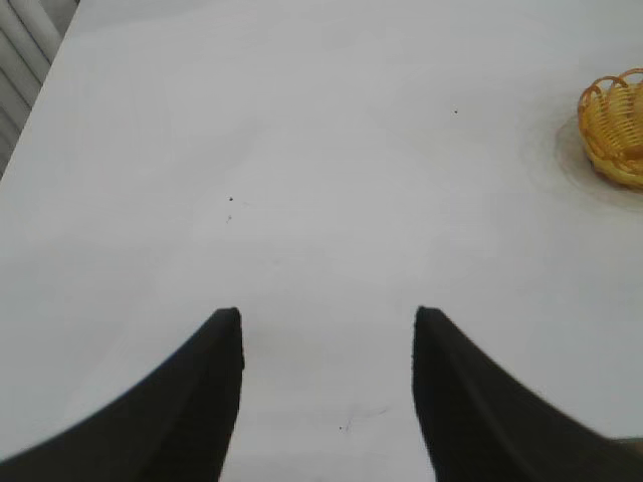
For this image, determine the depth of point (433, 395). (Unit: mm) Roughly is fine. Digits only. 105
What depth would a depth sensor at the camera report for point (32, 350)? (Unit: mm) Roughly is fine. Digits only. 380
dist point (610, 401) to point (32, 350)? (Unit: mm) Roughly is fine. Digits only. 400
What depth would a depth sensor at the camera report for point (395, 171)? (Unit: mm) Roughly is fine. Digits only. 458
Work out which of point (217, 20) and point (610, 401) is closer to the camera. point (610, 401)
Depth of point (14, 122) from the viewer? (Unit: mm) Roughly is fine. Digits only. 660
